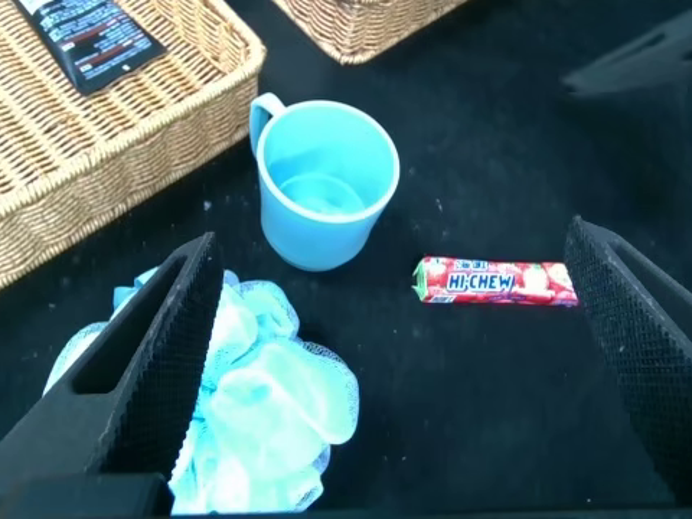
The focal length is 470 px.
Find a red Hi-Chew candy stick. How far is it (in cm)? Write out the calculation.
Pixel: (453, 280)
Opposite edges: (495, 301), (496, 262)
Size in the image = √((496 − 495)² + (301 − 262)²) = 39 px
True size ≈ 2.8 cm
Depth = focal length × true size ÷ size in the image = 470 × 2.8 ÷ 39 = 33.7 cm
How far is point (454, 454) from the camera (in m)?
0.294
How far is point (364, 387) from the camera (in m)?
0.301
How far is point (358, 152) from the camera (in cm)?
29.1
